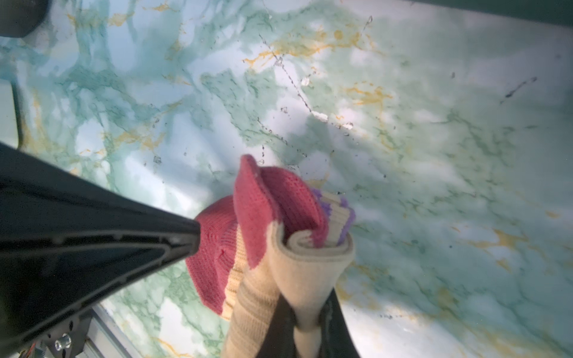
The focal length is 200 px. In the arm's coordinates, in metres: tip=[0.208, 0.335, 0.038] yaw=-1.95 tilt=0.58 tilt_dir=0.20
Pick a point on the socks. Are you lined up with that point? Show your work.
Socks: pixel (297, 266)
Spot straight below the gripper: (315, 263)
Gap right in the image ≈ 0.009 m, ignoring height (the point only appears left of the landing spot because of the viewpoint)
Gap up in the image ≈ 0.022 m
Image right, in the arm's axes = (cos(yaw), sin(yaw)) = (cos(-1.95), sin(-1.95)) = (-0.370, -0.929)
Image up, in the arm's axes = (-sin(yaw), cos(yaw)) = (0.929, -0.370)
Move = gap right * image right + gap up * image up = 0.009 * (-0.370, -0.929) + 0.022 * (0.929, -0.370) = (0.017, -0.017) m
New position = tip + move = (0.208, 0.335) + (0.017, -0.017) = (0.225, 0.318) m
Distance to move = sqrt(0.017^2 + (-0.017)^2) = 0.024 m
Lined up (within 0.02 m)? 0.024 >= 0.02, so no
